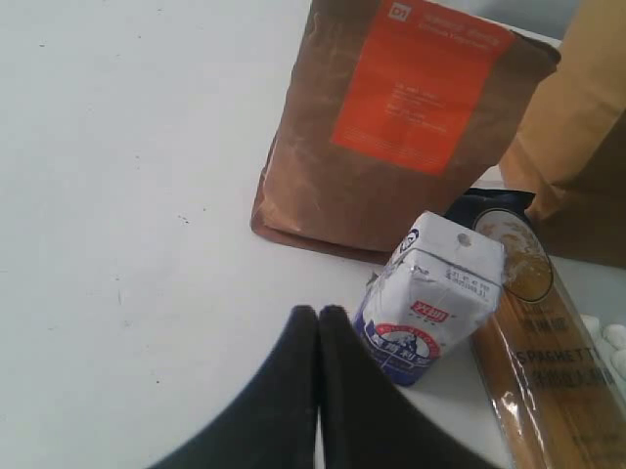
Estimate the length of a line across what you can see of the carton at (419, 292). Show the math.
Actual size ≈ 5.2 cm
Edge pixels: (384, 266), (473, 332)
Apparent size = sqrt((473 - 384)^2 + (332 - 266)^2) = 111 px
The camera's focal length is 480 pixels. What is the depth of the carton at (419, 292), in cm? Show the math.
Distance = focal length * actual size / apparent size = 480 * 5.2 / 111 = 22.5 cm
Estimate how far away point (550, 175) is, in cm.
37.8
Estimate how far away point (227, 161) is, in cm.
36.6
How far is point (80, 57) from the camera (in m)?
0.40
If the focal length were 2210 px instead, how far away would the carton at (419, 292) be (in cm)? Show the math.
Distance = focal length * actual size / apparent size = 2210 * 5.2 / 111 = 103.5 cm
